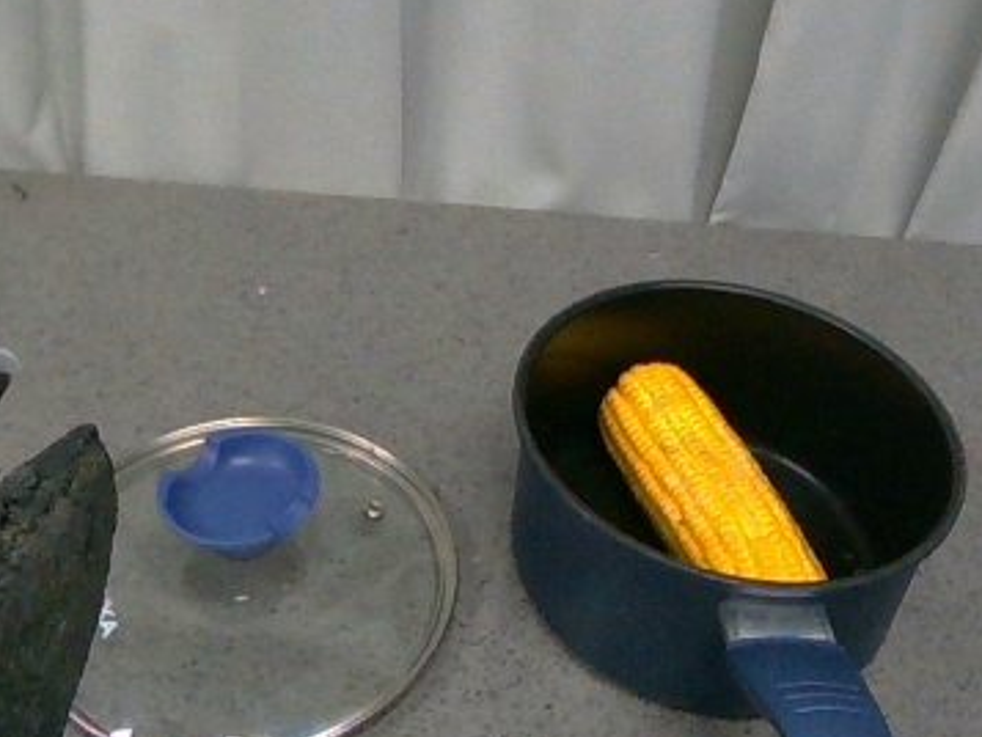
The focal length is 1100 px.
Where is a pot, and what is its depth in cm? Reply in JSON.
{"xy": [856, 444], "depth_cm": 46.9}
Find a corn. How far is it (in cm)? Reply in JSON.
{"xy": [702, 490], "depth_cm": 42.0}
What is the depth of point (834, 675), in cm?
32.2
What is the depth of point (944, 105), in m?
0.665
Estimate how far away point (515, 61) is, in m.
0.658
